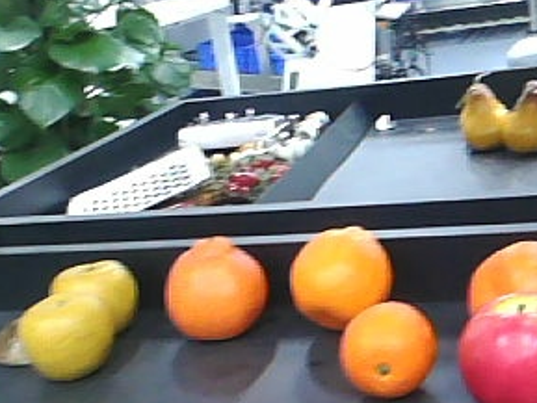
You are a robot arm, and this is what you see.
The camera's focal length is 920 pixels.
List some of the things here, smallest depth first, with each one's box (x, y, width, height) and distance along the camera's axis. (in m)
- orange fruit: [340, 301, 99, 96], 0.700 m
- orange fruit: [290, 227, 104, 104], 0.822 m
- orange fruit: [164, 236, 104, 104], 0.849 m
- yellow apple: [50, 260, 89, 74], 0.907 m
- yellow pear: [459, 80, 48, 70], 1.365 m

